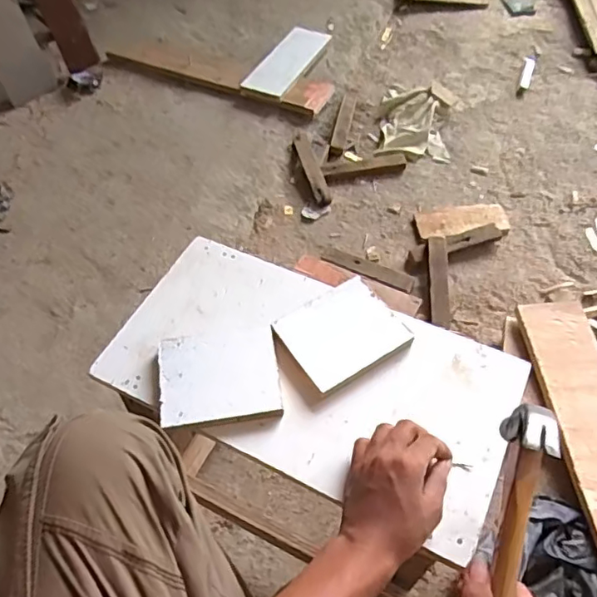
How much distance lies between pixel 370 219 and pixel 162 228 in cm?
39.3

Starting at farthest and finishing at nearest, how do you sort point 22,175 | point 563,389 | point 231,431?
point 22,175, point 563,389, point 231,431

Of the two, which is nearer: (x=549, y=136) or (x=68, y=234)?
(x=68, y=234)

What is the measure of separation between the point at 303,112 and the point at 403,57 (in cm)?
34.9

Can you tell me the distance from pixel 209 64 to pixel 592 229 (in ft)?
2.983

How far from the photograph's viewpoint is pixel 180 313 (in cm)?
63.6

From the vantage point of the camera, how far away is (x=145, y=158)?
115.3 centimetres

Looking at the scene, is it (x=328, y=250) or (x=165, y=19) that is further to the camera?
(x=165, y=19)

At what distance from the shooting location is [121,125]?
1.211 metres

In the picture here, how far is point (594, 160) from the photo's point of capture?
1.137 meters

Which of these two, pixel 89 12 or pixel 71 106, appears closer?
pixel 71 106

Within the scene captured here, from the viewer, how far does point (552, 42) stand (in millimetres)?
1369

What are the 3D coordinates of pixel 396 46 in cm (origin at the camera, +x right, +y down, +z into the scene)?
(24.4, -63.0, 138.7)

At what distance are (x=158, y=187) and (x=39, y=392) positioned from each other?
46.1cm

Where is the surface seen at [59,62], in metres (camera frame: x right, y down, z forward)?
(-0.552, -0.544, 1.281)

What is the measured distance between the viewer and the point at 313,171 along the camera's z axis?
3.683ft

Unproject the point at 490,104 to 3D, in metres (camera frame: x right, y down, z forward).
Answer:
(0.433, -0.439, 1.254)

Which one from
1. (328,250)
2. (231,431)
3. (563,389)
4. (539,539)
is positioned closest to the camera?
(231,431)

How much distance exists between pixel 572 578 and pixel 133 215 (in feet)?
2.949

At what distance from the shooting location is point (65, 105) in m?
1.259

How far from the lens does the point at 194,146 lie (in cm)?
116.1

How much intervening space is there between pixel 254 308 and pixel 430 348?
201 mm

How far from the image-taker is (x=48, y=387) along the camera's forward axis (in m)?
0.860
